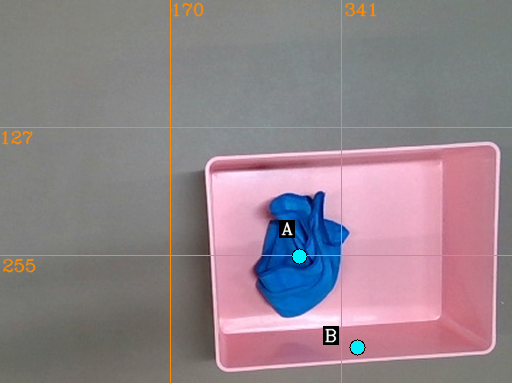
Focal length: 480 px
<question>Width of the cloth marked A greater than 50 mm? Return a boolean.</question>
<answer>True</answer>
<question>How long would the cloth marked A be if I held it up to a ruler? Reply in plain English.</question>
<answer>A ruler laid along the cloth marked A would read about 160 mm.</answer>
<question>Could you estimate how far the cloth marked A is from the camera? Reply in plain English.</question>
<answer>The camera's distance to the cloth marked A comes out to 581 mm.</answer>
